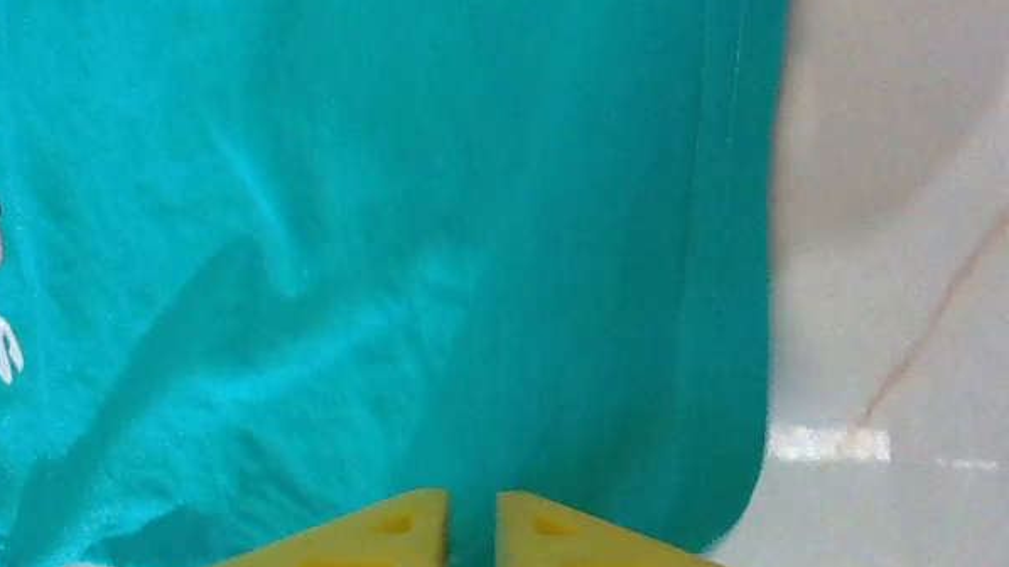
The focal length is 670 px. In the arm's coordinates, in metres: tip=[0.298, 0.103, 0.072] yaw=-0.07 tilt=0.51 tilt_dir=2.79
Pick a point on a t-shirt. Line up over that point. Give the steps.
T-shirt: pixel (346, 194)
Going straight down, the gripper lands at: (600, 368)
Gap right in the picture ≈ -0.065 m
Gap up in the picture ≈ 0.031 m
Picture right, in the arm's axes = (cos(yaw), sin(yaw)) = (cos(-0.07), sin(-0.07)) = (0.998, -0.070)
Picture up, in the arm's axes = (-sin(yaw), cos(yaw)) = (0.070, 0.998)
Move = gap right × picture right + gap up × picture up = -0.065 × (0.998, -0.070) + 0.031 × (0.070, 0.998) = (-0.063, 0.035) m
Target = tip + move = (0.298, 0.103) + (-0.063, 0.035) = (0.235, 0.138) m
Length of the move = √((-0.063)² + 0.035²) = 0.072 m
Already lined up (within 0.02 m)? 0.072 ≥ 0.02, so no
